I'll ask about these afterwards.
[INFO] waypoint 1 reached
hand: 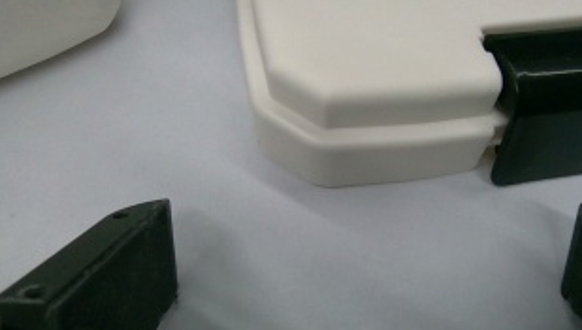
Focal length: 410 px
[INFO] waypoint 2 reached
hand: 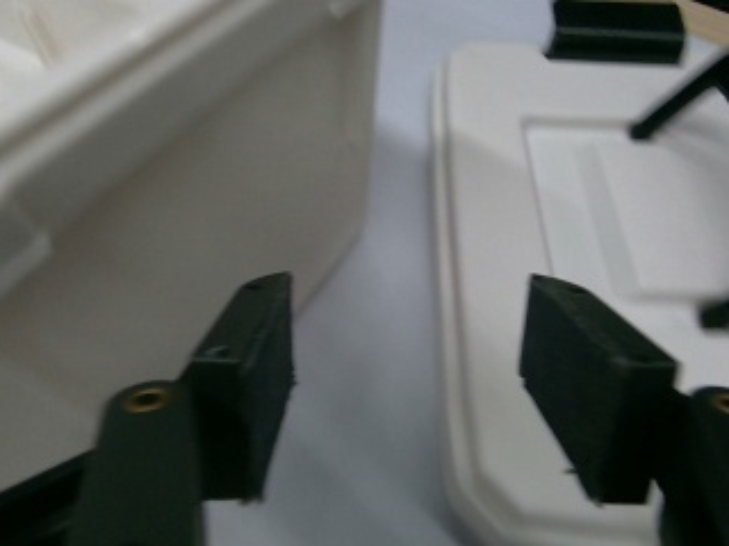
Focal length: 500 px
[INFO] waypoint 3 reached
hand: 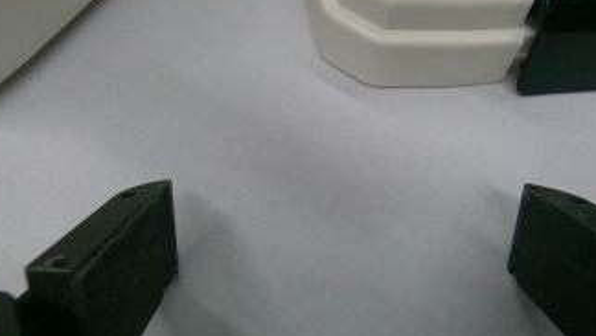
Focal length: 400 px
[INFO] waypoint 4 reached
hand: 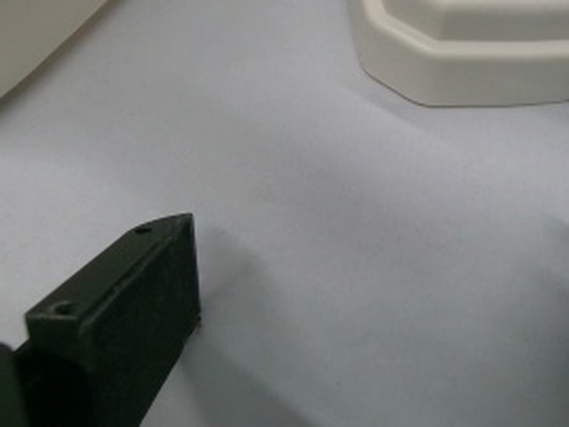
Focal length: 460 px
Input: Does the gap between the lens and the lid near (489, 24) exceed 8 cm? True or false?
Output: True.
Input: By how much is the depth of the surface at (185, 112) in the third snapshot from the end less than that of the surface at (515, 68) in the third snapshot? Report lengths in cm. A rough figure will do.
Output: 3
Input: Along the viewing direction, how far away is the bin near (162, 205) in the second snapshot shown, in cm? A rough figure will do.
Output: 11
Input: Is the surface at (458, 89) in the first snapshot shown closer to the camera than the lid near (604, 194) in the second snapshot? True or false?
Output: True.
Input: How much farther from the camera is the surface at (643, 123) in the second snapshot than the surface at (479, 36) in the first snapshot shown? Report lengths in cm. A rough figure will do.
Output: 13
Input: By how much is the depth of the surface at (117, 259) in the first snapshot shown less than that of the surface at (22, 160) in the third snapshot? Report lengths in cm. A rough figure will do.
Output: 5
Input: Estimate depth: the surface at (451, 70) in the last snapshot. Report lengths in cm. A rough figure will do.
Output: 11
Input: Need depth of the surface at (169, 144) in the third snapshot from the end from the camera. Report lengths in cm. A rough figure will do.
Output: 10
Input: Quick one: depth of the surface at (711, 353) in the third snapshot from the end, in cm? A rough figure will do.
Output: 16
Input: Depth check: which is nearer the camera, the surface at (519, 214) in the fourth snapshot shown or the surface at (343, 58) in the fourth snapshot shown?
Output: surface at (519, 214) in the fourth snapshot shown
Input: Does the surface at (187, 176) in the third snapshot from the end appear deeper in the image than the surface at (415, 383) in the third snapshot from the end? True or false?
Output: False.
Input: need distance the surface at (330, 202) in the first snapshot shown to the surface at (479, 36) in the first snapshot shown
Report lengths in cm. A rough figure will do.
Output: 5
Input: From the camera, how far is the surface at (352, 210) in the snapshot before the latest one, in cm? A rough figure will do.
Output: 11
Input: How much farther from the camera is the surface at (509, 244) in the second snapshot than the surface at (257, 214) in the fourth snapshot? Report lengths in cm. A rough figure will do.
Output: 7
